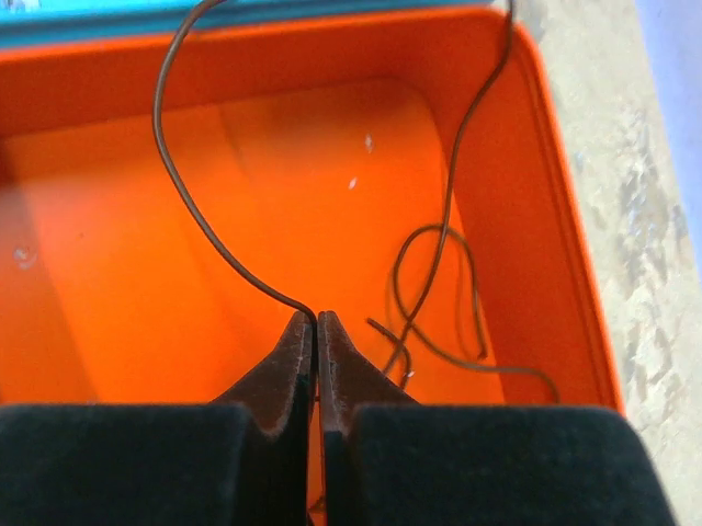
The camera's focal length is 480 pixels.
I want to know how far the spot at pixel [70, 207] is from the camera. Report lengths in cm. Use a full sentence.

In this image, the depth of the spot at pixel [70, 207] is roughly 14.0 cm.

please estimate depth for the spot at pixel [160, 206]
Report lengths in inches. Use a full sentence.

The spot at pixel [160, 206] lies at roughly 6.0 in from the camera.

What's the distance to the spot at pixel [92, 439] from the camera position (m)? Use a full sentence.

Relative to the camera, the spot at pixel [92, 439] sits at a depth of 0.031 m.

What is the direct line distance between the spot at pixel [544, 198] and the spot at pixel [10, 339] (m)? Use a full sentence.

The segment joining the spot at pixel [544, 198] and the spot at pixel [10, 339] has a length of 0.171 m.

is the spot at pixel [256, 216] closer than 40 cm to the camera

yep

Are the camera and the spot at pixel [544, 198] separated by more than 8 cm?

yep

